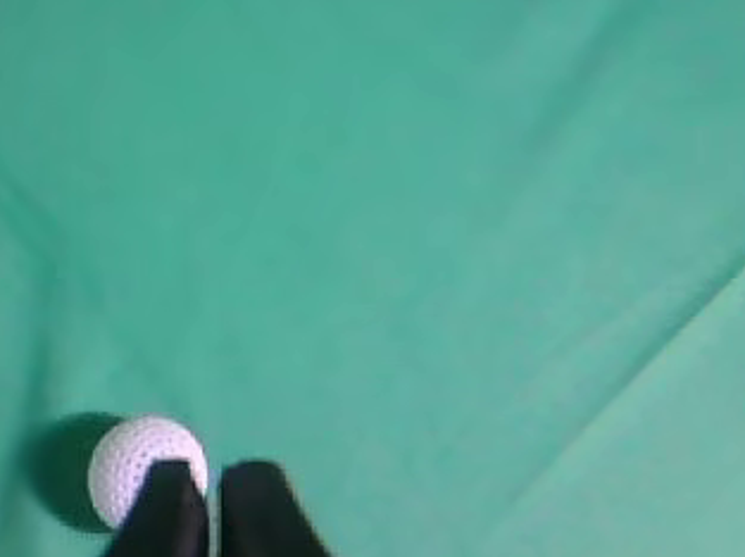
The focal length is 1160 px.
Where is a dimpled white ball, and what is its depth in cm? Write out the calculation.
Pixel: (144, 441)
Edge pixels: (88, 486), (199, 442)
Size in the image = sqrt((199 - 88)^2 + (486 - 442)^2) = 119 px
Physical size ≈ 4.0 cm
Depth = focal length * physical size / size in the image = 1160 * 4.0 / 119 = 39.0 cm
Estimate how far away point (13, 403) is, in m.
0.428
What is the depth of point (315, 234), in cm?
45.6
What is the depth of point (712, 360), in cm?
44.6
